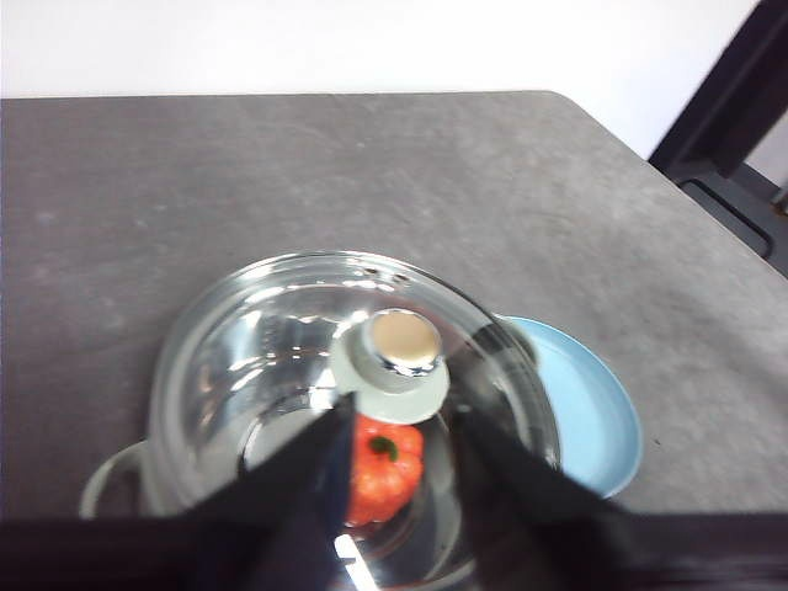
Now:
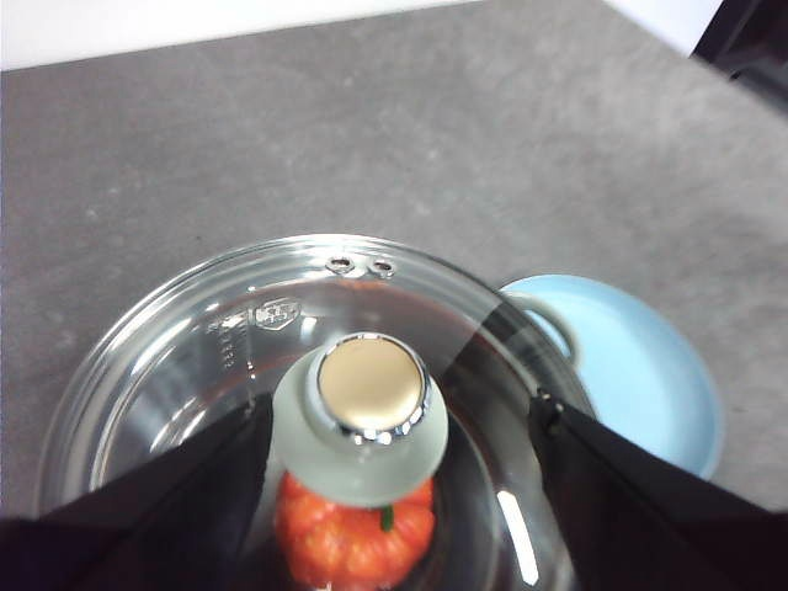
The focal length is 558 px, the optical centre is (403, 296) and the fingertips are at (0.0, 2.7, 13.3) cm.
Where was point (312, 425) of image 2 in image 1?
[357, 366]
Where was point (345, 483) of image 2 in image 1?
[376, 407]
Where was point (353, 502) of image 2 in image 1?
[382, 420]
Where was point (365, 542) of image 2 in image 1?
[373, 474]
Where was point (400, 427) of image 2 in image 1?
[419, 369]
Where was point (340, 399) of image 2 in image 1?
[384, 346]
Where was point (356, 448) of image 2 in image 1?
[389, 381]
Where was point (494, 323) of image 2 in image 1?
[482, 338]
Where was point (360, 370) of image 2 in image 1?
[399, 331]
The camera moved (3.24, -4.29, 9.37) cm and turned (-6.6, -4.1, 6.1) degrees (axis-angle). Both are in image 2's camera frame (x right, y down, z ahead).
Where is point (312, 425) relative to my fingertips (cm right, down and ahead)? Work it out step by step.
Same point in image 1: (357, 366)
Lens distortion: small
Corrected for the turn = (357, 366) rotated by (6.6, 4.1, -6.1) degrees = (401, 304)
Shift in y = 304 − 425 = -121 px
Pixels from centre = 304 − 296 = 8 px
Depth = (focal length × move down − pixels from centre × move ahead) / shift = (558 × (-4.29) − 8 × 9.37) / (-121) = (-2393.82 − 74.96) / (-121) = -2468.78 / (-121) = 20.4 cm
Right of the camera = (x − centre x) × depth / focal length = (312 − 403) × 20.4 / 558 = -3.3 cm
Down from the camera = (y − centre y) × depth / focal length = (425 − 296) × 20.4 / 558 = 4.7 cm
From the fingertips = (right, down, depth) − fingertips = (-3.3, 4.7, 20.4) − (0.0, 2.7, 13.3) = (-3.3, 2.0, 7.1) cm
Between the fingers? no
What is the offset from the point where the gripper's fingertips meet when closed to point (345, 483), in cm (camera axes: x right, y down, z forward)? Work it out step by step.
Same point in image 1: (376, 407)
Lens distortion: small
Corrected for the turn = (376, 407) rotated by (6.6, 4.1, -6.1) degrees = (424, 342)
Shift in y = 342 − 483 = -141 px
Pixels from centre = 342 − 296 = 46 px
Depth = (focal length × move down − pixels from centre × move ahead) / shift = (558 × (-4.29) − 46 × 9.37) / (-141) = (-2393.82 − 431.02) / (-141) = -2824.84 / (-141) = 20.0 cm
Right of the camera = (x − centre x) × depth / focal length = (345 − 403) × 20.0 / 558 = -2.1 cm
Down from the camera = (y − centre y) × depth / focal length = (483 − 296) × 20.0 / 558 = 6.7 cm
From the fingertips = (right, down, depth) − fingertips = (-2.1, 6.7, 20.0) − (0.0, 2.7, 13.3) = (-2.1, 4.0, 6.7) cm
Between the fingers? no
